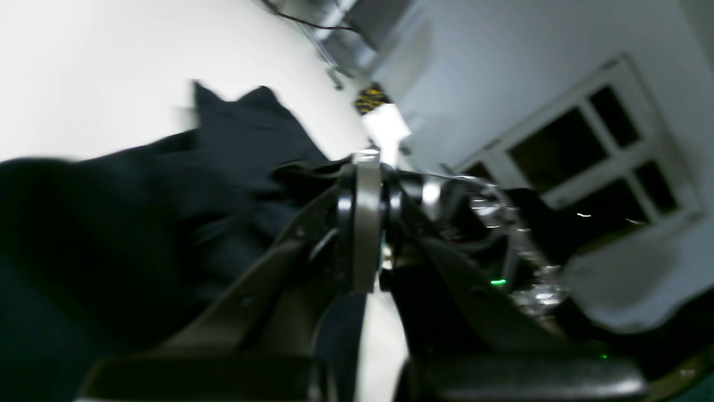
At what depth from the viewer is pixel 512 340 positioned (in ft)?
0.179

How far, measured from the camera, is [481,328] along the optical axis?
5.7cm

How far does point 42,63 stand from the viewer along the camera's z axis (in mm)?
251

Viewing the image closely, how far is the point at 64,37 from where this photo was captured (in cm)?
28.0

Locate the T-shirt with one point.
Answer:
(168, 223)

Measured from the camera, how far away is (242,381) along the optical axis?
0.127 feet

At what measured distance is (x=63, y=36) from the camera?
0.280 meters
